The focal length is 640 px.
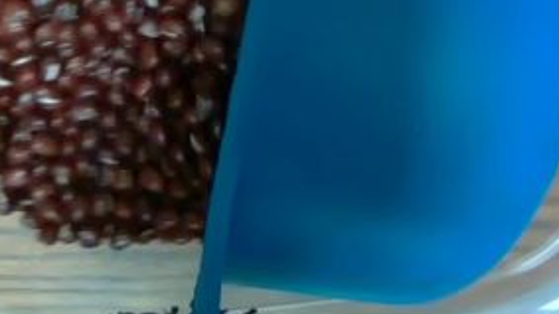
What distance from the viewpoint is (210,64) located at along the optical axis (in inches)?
5.86

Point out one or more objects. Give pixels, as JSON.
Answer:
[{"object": "scoop", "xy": [403, 81]}]

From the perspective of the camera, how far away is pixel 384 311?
0.219 metres

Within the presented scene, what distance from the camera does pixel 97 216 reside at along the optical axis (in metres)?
0.158

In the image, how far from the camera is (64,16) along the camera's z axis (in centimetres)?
14.3
